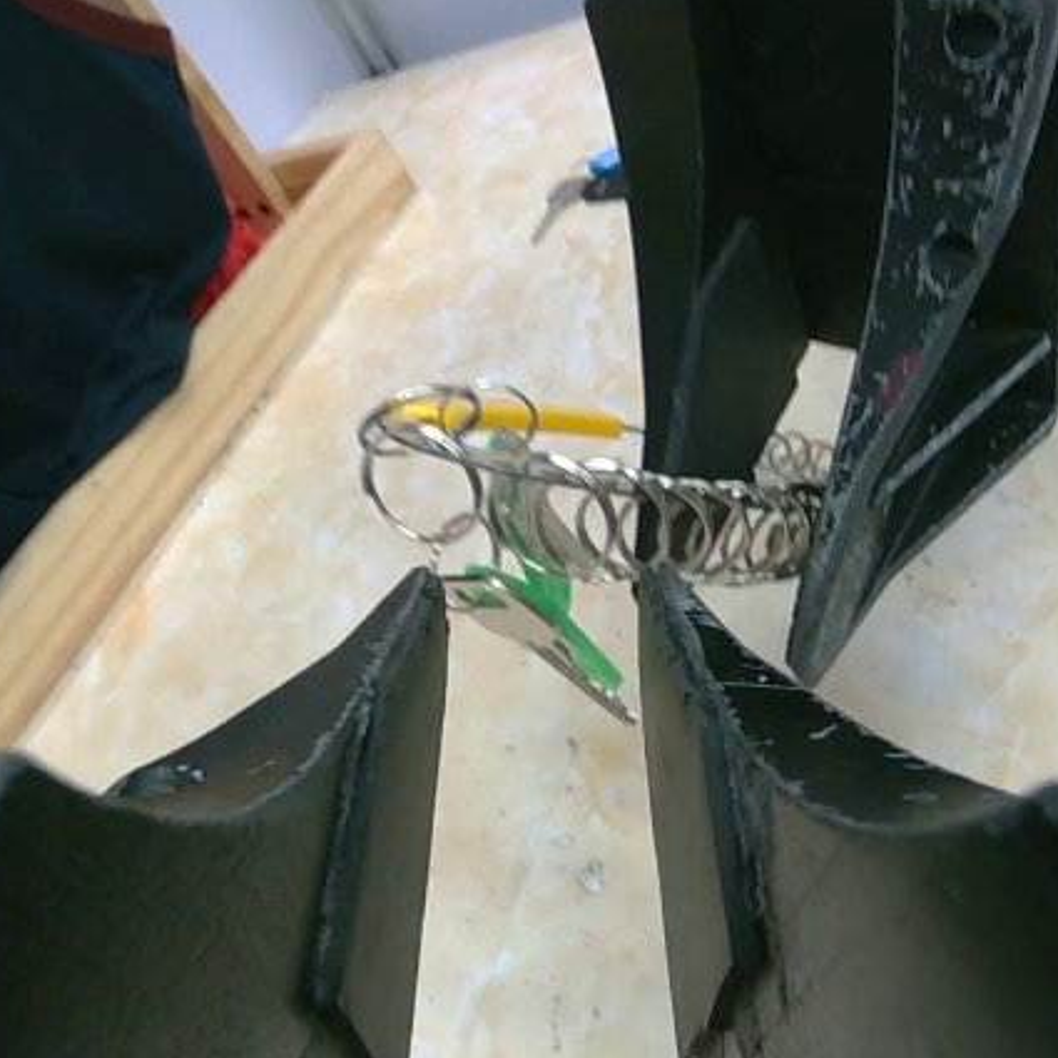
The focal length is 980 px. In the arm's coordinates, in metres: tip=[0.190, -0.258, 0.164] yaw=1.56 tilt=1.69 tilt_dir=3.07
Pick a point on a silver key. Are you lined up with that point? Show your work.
Silver key: pixel (566, 192)
Going straight down, the gripper lands at: (829, 950)
Gap right in the picture ≈ -0.058 m
Gap up in the picture ≈ 0.418 m
Picture right, in the arm's axes = (cos(yaw), sin(yaw)) = (cos(1.56), sin(1.56)) = (0.011, 1.000)
Picture up, in the arm's axes = (-sin(yaw), cos(yaw)) = (-1.000, 0.011)
Move = gap right × picture right + gap up × picture up = -0.058 × (0.011, 1.000) + 0.418 × (-1.000, 0.011) = (-0.419, -0.053) m
Target = tip + move = (0.190, -0.258) + (-0.419, -0.053) = (-0.229, -0.311) m
Length of the move = √((-0.419)² + (-0.053)²) = 0.422 m
Lined up (within 0.02 m)? 0.422 ≥ 0.02, so no
